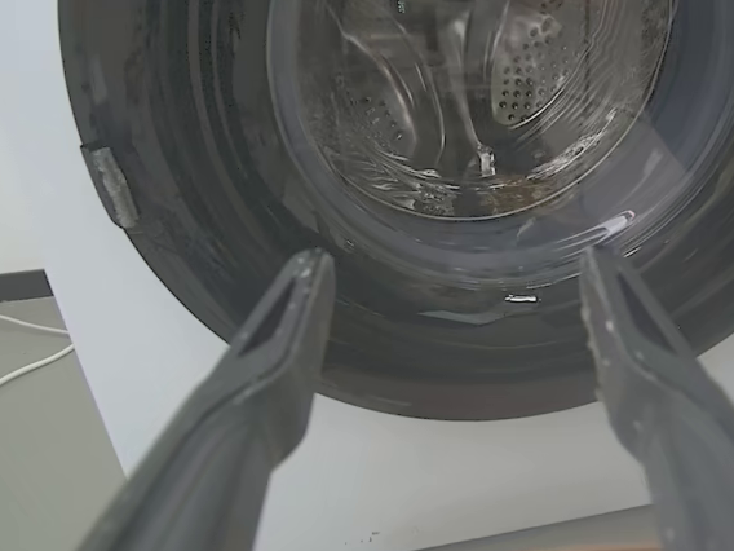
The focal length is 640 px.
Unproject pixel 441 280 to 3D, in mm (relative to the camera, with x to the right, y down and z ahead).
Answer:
(55, 3, 462)

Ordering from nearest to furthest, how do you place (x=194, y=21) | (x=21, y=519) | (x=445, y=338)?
(x=194, y=21)
(x=445, y=338)
(x=21, y=519)

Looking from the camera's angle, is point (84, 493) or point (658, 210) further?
point (84, 493)

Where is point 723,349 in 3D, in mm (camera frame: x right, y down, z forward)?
(308, 66, 515)

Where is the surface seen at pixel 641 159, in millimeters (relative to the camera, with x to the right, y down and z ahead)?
(205, -87, 447)

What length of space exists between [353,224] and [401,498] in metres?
0.276

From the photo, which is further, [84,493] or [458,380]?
[84,493]

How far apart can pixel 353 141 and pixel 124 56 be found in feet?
0.504

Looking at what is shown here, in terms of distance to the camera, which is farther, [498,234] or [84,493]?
[84,493]

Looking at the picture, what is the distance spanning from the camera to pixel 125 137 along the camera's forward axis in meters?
0.362

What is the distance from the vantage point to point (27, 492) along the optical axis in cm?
80.3

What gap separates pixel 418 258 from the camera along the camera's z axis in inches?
18.23

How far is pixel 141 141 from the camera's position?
0.365 meters

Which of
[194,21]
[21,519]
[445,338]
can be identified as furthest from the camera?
[21,519]

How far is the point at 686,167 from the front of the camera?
419mm

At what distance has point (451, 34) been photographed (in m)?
0.419

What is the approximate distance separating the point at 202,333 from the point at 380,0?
256mm

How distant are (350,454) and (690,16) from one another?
423 mm

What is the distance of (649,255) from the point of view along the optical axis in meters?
0.442

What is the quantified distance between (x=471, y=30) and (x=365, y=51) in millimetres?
74

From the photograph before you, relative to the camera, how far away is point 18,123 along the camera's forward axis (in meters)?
0.382

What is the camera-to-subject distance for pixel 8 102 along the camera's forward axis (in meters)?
0.376

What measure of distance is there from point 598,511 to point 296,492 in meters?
0.297
